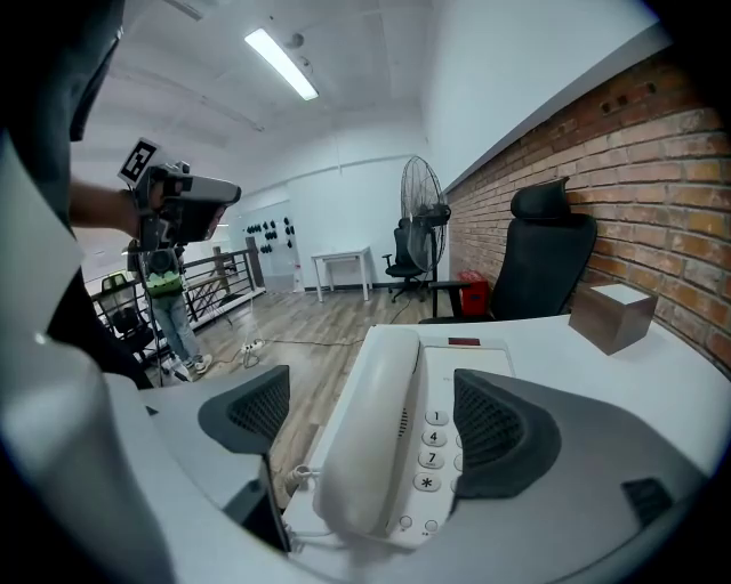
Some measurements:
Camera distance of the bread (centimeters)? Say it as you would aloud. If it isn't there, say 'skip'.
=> skip
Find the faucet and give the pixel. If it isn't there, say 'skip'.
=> skip
